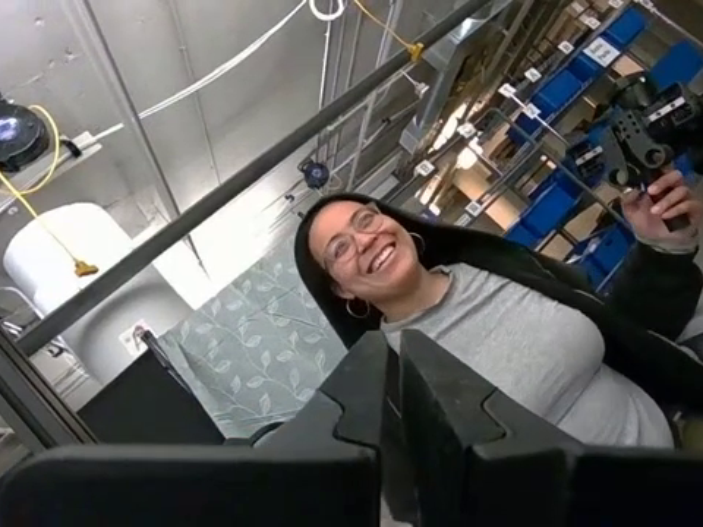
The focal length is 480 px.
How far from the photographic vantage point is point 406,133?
4.62m

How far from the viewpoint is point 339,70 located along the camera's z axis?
342.8 centimetres

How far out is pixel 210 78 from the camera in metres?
2.56

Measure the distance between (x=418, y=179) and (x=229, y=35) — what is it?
102.99 inches

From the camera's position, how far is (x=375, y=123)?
4.38 m

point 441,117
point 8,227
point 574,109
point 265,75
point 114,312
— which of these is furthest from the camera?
point 441,117

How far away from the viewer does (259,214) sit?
4.07 m

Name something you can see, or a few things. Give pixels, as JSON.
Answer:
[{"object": "person", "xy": [504, 337]}]

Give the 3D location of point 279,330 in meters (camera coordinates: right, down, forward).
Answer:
(-0.222, 0.204, 1.453)

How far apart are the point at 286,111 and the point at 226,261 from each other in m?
1.40

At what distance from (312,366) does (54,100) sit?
5.417 feet

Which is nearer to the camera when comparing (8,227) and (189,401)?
(189,401)

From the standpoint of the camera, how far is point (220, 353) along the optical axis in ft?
4.62

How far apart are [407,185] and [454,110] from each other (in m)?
0.83

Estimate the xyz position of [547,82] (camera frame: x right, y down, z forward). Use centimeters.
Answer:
(130.7, -120.9, 318.3)

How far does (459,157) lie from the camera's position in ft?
14.61

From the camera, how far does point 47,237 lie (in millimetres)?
2093
